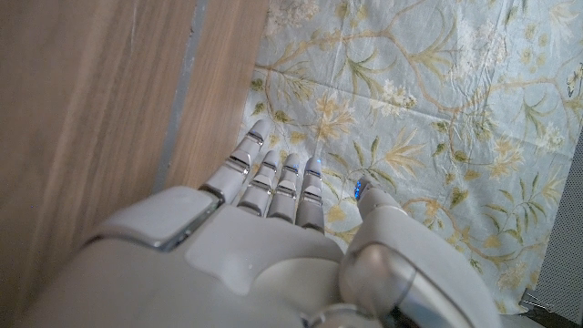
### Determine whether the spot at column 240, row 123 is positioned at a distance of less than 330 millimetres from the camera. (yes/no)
No

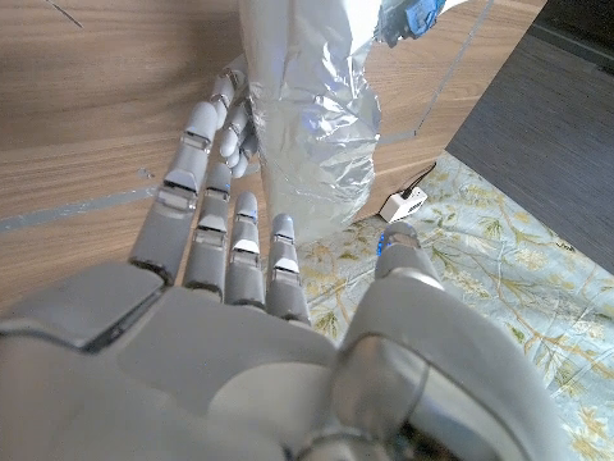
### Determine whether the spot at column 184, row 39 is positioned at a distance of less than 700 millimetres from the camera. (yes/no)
Yes

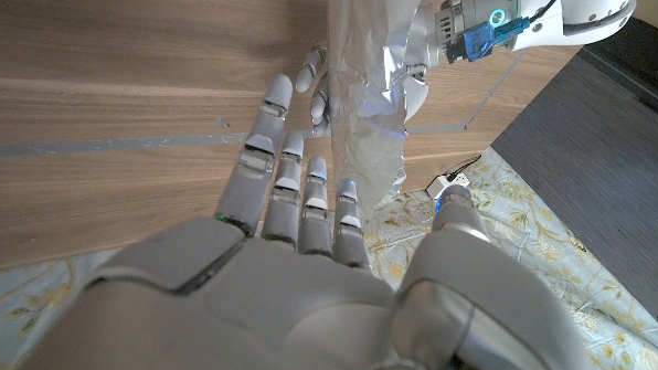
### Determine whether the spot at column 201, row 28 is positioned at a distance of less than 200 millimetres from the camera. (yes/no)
No

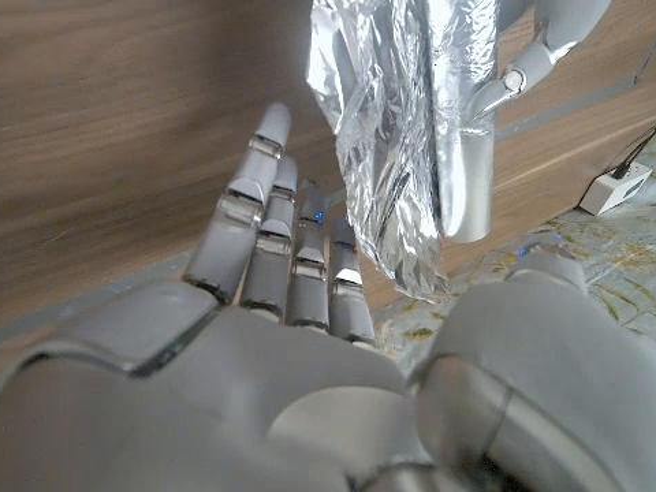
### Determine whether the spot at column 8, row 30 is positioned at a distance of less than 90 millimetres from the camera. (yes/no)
No

